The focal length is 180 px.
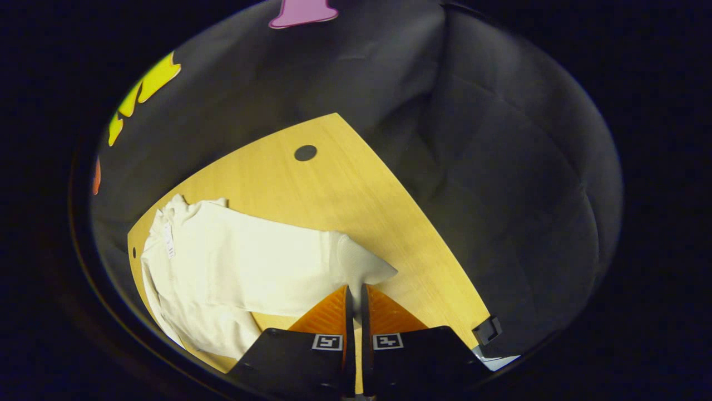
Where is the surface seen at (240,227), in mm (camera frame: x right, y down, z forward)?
(-232, 50, 297)

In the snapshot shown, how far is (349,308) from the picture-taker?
10.4cm

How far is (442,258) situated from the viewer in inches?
10.57

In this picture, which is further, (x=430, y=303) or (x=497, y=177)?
(x=497, y=177)

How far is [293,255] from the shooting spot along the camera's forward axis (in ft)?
0.905

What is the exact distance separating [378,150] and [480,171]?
1.400 ft

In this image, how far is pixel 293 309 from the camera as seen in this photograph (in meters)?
0.228

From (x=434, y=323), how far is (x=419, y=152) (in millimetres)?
687

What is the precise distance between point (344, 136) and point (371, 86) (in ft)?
0.753

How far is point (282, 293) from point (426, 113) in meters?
0.731

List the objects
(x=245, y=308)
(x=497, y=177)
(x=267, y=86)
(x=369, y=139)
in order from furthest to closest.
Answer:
1. (x=369, y=139)
2. (x=497, y=177)
3. (x=267, y=86)
4. (x=245, y=308)

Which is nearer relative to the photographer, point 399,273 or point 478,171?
point 399,273

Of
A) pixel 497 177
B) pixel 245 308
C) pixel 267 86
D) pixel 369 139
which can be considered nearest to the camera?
pixel 245 308

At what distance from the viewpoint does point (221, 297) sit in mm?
215

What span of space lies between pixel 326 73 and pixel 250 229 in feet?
1.549

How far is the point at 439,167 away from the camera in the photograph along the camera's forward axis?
61.9cm

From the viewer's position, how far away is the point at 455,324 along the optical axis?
0.202 m

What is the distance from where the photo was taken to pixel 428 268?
0.261 m

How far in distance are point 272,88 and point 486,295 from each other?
3.772 ft

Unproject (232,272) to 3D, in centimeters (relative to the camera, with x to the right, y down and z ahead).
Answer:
(-23.2, 14.0, 24.8)

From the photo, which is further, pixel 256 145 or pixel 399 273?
pixel 256 145

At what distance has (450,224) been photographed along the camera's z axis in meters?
0.677

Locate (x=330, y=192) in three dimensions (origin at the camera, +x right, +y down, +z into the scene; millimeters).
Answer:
(-52, -27, 343)
